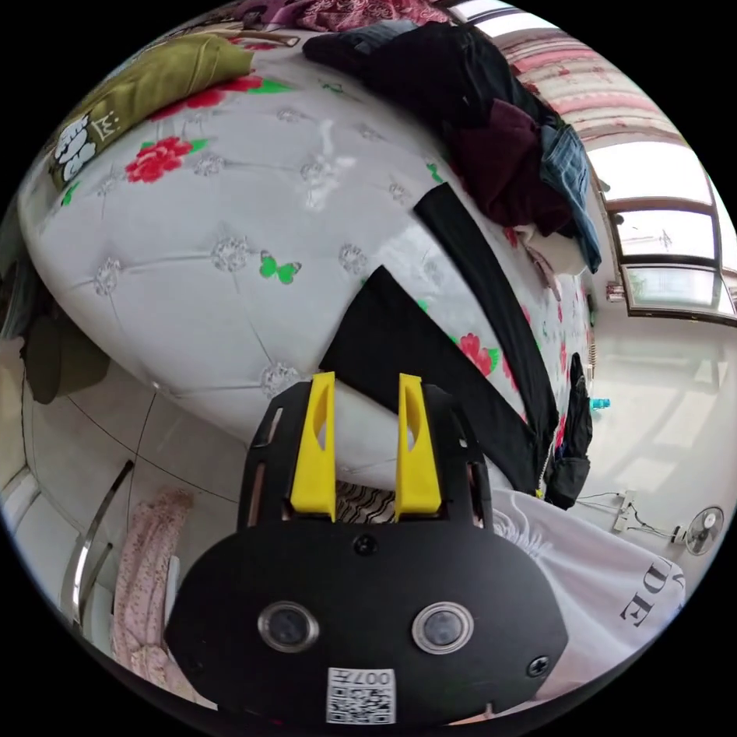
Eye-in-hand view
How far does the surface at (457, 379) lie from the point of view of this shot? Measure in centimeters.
I'd say 29.3 centimeters.

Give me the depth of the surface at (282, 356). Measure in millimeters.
Roughly 179 millimeters from the viewpoint.

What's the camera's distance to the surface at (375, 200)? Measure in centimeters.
Around 22.4 centimeters.

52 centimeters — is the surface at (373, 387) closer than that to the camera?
yes

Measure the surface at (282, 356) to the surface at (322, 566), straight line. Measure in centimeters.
Roughly 16.4 centimeters in a straight line.

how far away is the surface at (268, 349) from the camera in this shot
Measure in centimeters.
About 17.3 centimeters from the camera.

